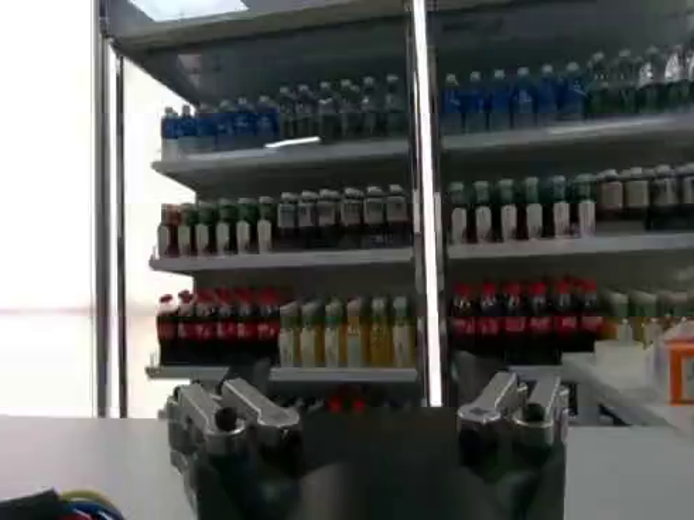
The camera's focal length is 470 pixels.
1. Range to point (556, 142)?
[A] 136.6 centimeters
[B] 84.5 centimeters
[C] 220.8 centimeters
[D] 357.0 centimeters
A
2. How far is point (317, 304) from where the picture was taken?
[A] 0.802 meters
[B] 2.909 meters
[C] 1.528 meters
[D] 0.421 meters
C
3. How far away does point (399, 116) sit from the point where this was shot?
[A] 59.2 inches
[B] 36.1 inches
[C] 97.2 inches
A
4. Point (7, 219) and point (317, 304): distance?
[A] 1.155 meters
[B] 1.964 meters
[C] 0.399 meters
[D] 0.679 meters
B
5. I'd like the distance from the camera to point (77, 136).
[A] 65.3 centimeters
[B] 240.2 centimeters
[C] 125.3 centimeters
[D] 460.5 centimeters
B
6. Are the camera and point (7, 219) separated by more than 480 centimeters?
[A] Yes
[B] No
B
